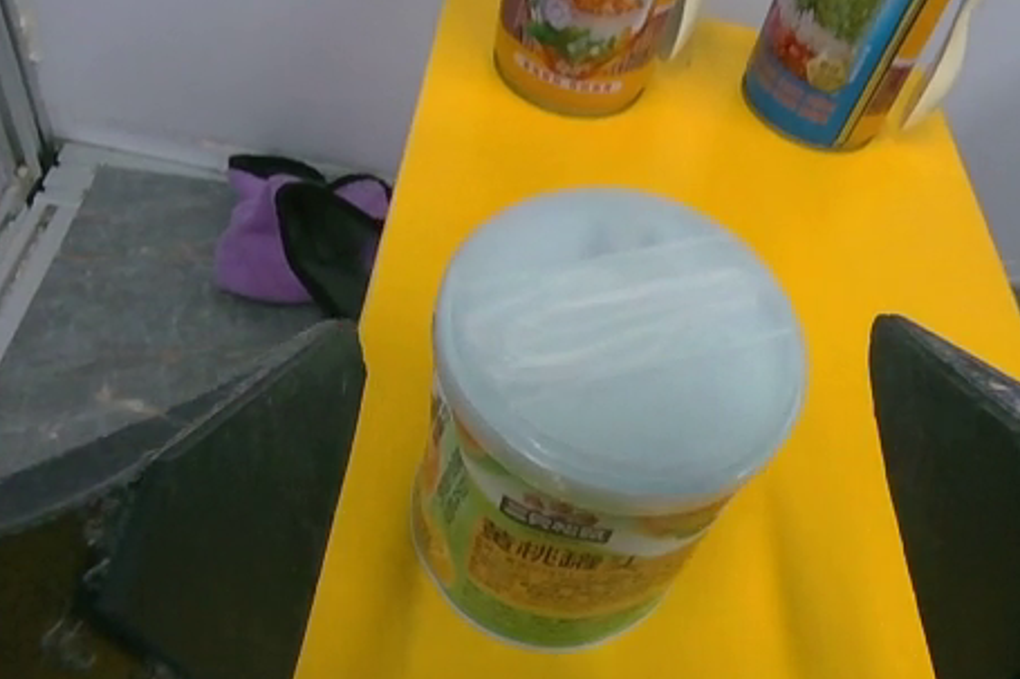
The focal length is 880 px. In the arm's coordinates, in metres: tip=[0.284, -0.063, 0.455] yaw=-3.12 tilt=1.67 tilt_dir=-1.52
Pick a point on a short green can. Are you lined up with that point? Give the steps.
Short green can: pixel (613, 426)
Where the gripper would land if lowered straight down: (592, 382)
Offset right in the image ≈ 0.005 m
Offset up in the image ≈ -0.008 m
Image right, in the arm's axes = (cos(yaw), sin(yaw)) = (cos(-3.12), sin(-3.12)) = (-1.000, -0.022)
Image up, in the arm's axes = (-sin(yaw), cos(yaw)) = (0.022, -1.000)
Move = offset right * image right + offset up * image up = 0.005 * (-1.000, -0.022) + (-0.008) * (0.022, -1.000) = (-0.005, 0.008) m
Target = tip + move = (0.284, -0.063) + (-0.005, 0.008) = (0.279, -0.055) m
Distance to move = sqrt((-0.005)^2 + 0.008^2) = 0.009 m
Lined up (within 0.02 m)? 0.009 < 0.02, so yes
